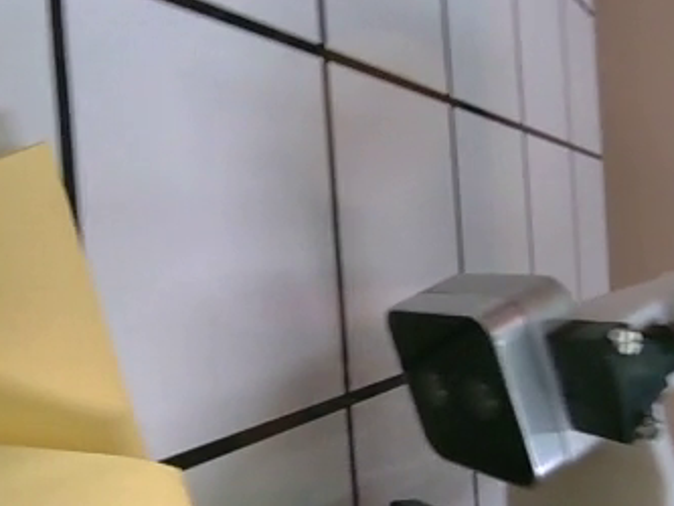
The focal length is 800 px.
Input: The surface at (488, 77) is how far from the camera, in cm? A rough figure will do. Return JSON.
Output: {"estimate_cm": 37}
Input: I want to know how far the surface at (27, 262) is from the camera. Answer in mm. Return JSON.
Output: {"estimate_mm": 135}
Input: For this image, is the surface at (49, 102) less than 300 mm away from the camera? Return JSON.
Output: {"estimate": true}
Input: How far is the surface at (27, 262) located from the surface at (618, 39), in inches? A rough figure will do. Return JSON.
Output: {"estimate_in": 23}
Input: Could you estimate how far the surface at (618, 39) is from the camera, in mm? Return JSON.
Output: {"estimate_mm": 632}
